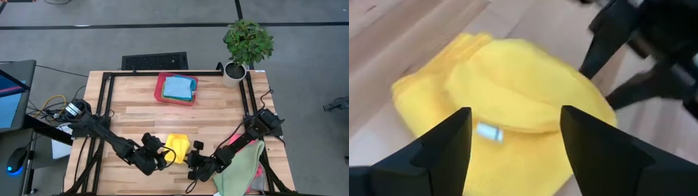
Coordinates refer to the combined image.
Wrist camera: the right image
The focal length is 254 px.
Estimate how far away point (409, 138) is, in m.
0.221
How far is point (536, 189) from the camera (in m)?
0.193
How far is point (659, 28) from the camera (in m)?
0.180
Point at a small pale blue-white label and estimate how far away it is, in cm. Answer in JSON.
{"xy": [489, 131], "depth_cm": 20.3}
